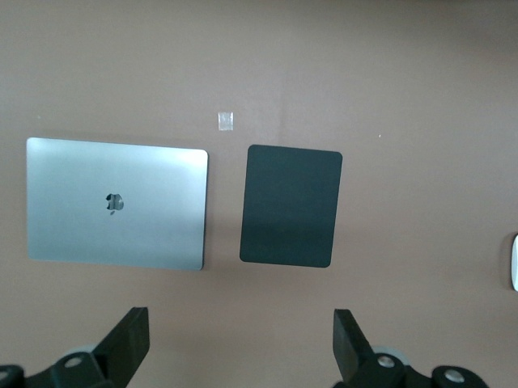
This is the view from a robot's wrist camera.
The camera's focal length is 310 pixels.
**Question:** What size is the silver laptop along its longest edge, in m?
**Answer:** 0.304 m

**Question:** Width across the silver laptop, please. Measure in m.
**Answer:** 0.208 m

